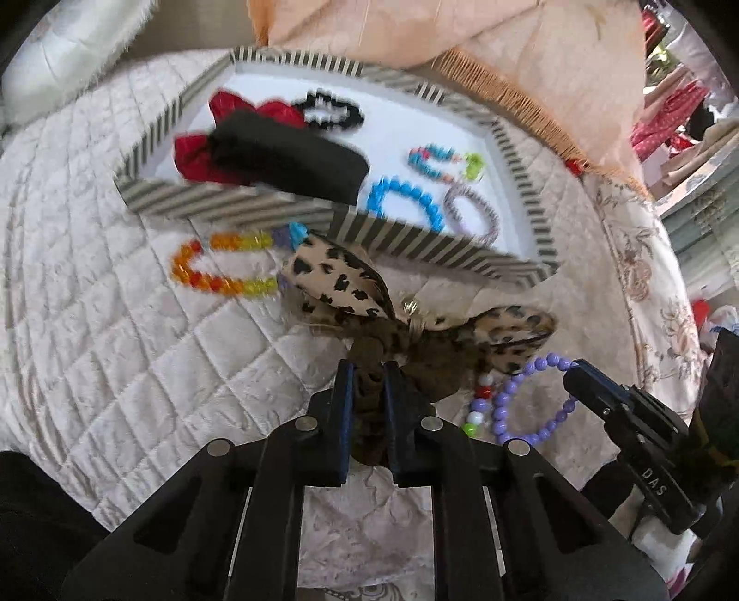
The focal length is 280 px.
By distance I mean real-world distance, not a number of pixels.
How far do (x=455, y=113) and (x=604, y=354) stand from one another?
336 millimetres

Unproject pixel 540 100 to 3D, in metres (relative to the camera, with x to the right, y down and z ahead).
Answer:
(0.304, -0.353, 0.331)

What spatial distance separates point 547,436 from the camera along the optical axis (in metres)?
0.159

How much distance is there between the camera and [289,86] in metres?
0.231

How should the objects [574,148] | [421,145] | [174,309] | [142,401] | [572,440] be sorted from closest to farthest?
[142,401] → [174,309] → [572,440] → [421,145] → [574,148]

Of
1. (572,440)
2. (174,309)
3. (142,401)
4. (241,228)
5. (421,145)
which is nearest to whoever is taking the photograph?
(142,401)

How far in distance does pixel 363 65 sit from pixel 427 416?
13.02 inches

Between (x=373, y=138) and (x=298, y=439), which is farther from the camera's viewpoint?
(x=373, y=138)

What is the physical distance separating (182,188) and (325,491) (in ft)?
0.587

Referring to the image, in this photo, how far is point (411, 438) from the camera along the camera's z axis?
0.075m

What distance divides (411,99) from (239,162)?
0.767 ft

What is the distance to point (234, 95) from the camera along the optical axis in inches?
6.38

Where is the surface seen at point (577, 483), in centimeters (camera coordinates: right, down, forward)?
(19.4, 16.5, 16.7)

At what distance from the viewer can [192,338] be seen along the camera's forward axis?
130 mm

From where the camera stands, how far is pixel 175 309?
0.433 ft

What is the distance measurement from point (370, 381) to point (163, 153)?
0.220 metres

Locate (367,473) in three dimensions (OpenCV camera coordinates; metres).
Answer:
(0.001, 0.089, 0.131)

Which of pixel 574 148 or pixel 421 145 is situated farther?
pixel 574 148

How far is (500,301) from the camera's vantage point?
206 mm

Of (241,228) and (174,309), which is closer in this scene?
(174,309)

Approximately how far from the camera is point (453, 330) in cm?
14.4

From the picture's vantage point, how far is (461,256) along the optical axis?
182 millimetres
